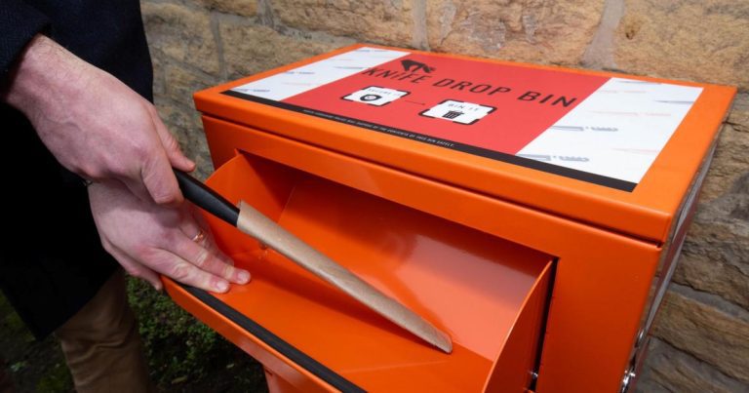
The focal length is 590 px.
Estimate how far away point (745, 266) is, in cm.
60.5
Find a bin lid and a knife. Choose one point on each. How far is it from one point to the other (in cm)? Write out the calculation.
Bin lid: at (499, 127), depth: about 48.8 cm
Knife: at (309, 259), depth: about 45.8 cm
Difference across the image: about 18.6 cm
Depth difference = 48.8 - 45.8 = 3.0 cm
Straight-line distance = sqrt(difference across the image^2 + depth difference^2) = sqrt(18.6^2 + 3.0^2) = 18.8 cm
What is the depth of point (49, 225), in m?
0.70
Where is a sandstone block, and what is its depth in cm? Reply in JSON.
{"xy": [266, 48], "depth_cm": 98.0}
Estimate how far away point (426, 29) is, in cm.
75.5
